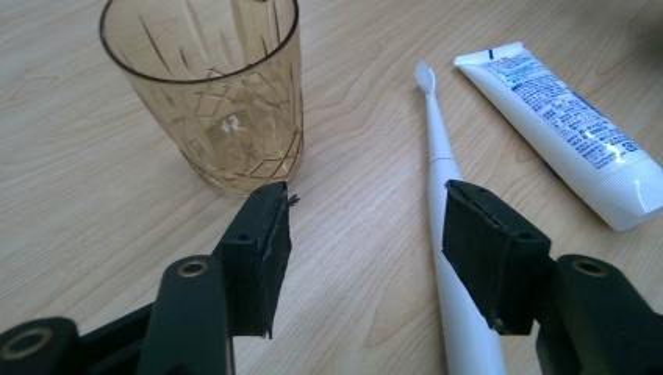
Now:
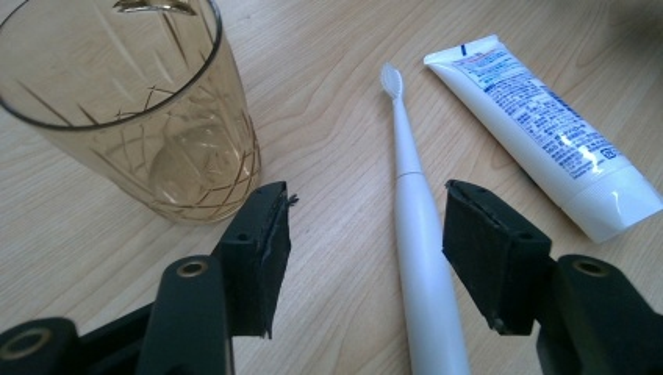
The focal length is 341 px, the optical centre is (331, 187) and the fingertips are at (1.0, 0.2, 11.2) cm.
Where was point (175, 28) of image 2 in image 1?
[243, 14]
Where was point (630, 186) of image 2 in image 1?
[650, 176]
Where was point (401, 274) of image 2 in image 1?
[433, 251]
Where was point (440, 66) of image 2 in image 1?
[469, 67]
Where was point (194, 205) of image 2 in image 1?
[247, 174]
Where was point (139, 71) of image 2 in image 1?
[203, 50]
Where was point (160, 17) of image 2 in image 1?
[231, 3]
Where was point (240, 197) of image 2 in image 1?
[284, 173]
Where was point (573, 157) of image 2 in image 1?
[596, 149]
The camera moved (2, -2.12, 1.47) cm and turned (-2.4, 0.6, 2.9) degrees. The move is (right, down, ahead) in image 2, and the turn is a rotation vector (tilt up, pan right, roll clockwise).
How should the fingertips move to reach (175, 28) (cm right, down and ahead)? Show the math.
Same point in image 1: (243, 14)
Lens distortion: small
Corrected for the turn = (243, 14) rotated by (2.4, -0.6, -2.9) degrees = (228, 0)
Disparity in x = 228 - 175 = 53 px
Pixels from centre = 228 - 331 = -103 px
Depth = (focal length × move right - pixels from centre × move ahead) / disparity = (341 × 2 - (-103) × 1.47) / 53 = (682 - (-151.41)) / 53 = 833.41 / 53 = 15.7 cm
Right of the camera = (x - centre x) × depth / focal length = (175 - 331) × 15.7 / 341 = -7.2 cm
Down from the camera = (y - centre y) × depth / focal length = (28 - 187) × 15.7 / 341 = -7.3 cm
Offset = (right, down, depth) - fingertips = (-7.2, -7.3, 15.7) - (1.0, 0.2, 11.2) = (-8.2, -7.5, 4.5) cm
Between the fingers? no
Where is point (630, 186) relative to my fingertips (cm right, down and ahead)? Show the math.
Same point in image 1: (650, 176)
Lens distortion: small
Corrected for the turn = (650, 176) rotated by (2.4, -0.6, -2.9) degrees = (643, 146)
Disparity in y = 146 - 186 = -40 px
Pixels from centre = 146 - 187 = -41 px
Depth = (focal length × move down - pixels from centre × move ahead) / disparity = (341 × (-2.12) - (-41) × 1.47) / (-40) = (-722.92 - (-60.27)) / (-40) = -662.65 / (-40) = 16.6 cm
Right of the camera ≈ 14.7 cm
Down from the camera ≈ 0.0 cm
Offset = (right, down, depth) - fingertips = (14.7, 0.0, 16.6) - (1.0, 0.2, 11.2) = (13.7, -0.2, 5.4) cm
Between the fingers? no
